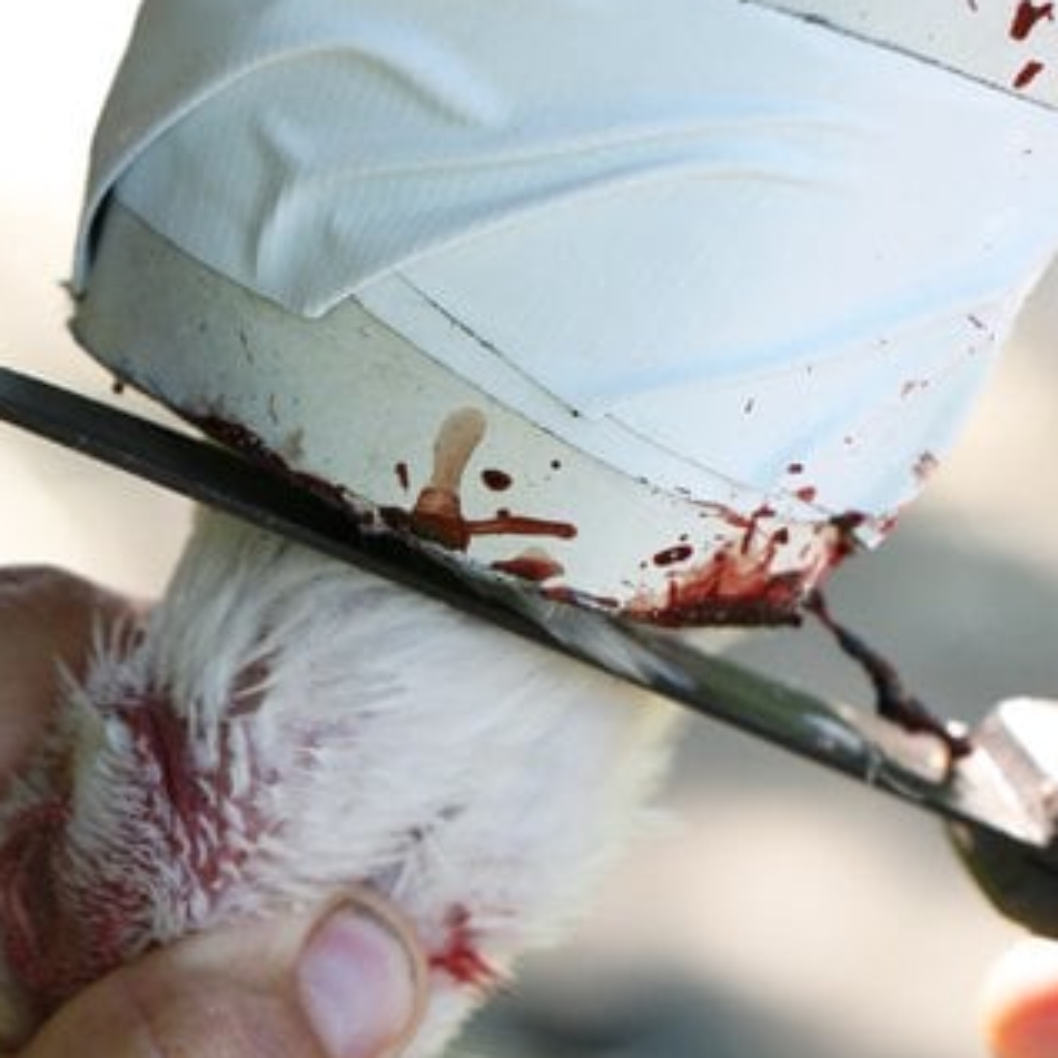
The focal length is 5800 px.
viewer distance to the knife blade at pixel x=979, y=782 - 709 mm.
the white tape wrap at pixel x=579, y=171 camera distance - 611 mm.
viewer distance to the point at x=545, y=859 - 670 mm.
